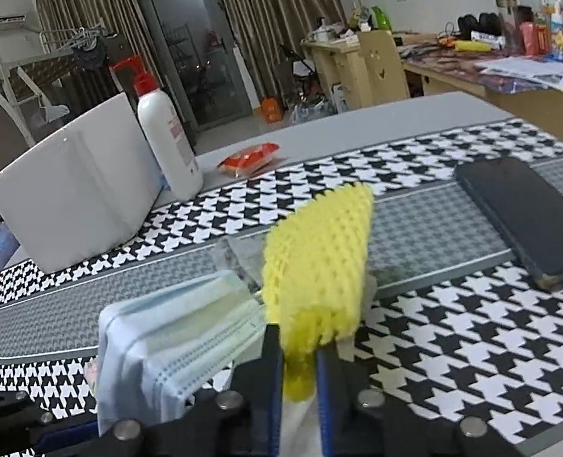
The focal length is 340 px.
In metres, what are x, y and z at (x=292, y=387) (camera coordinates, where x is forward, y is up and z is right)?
(0.114, -0.058, 0.003)

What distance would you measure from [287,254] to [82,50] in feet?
10.538

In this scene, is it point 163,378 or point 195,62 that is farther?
point 195,62

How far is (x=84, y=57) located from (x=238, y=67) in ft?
5.954

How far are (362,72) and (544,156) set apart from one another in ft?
5.132

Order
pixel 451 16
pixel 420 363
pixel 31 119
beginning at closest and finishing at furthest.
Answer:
pixel 420 363 < pixel 451 16 < pixel 31 119

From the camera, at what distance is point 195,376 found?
0.120 meters

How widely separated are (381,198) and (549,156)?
0.694 ft

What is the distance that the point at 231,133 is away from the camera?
344.0 cm

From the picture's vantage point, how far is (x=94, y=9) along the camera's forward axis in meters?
2.832

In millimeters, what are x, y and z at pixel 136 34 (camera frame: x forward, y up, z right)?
(3096, 2216, -1658)

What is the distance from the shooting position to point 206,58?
353.4 cm

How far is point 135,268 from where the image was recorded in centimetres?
32.8

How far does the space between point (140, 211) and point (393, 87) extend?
3.110 feet

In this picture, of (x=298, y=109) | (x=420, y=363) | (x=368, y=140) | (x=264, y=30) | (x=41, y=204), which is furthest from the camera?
(x=264, y=30)

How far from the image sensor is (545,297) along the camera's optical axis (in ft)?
0.520

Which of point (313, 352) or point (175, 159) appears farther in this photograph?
point (175, 159)

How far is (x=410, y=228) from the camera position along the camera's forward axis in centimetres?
25.2

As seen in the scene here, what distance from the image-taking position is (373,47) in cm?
103.5

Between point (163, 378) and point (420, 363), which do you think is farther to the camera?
point (420, 363)

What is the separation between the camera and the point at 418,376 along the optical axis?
0.153 m

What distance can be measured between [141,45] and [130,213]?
3.748 meters

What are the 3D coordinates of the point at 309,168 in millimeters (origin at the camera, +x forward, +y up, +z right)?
(395, 71, 32)
